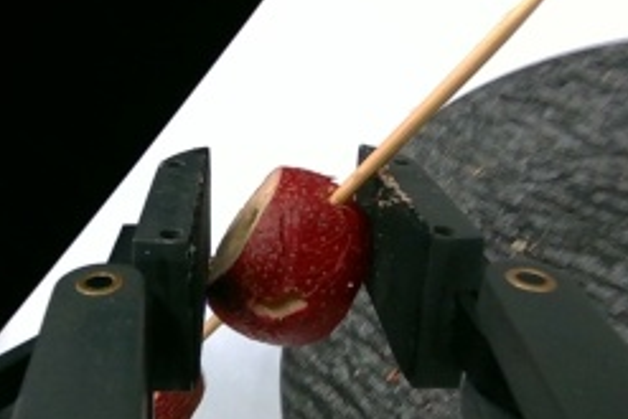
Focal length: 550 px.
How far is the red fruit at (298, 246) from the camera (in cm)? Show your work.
Physical size ≈ 2.8 cm
Opposite edges: (254, 336), (331, 182)
Size in the image = √((331 − 254)² + (336 − 182)²) = 172 px
Distance from the camera = focal length × physical size ÷ size in the image = 550 × 2.8 ÷ 172 = 9.0 cm
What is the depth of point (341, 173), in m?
0.311
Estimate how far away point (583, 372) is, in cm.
5.1
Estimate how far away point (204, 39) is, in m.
1.092
